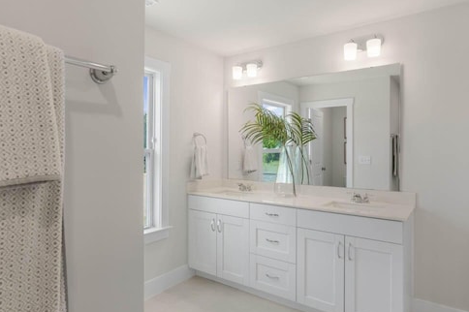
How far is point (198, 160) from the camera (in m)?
3.100
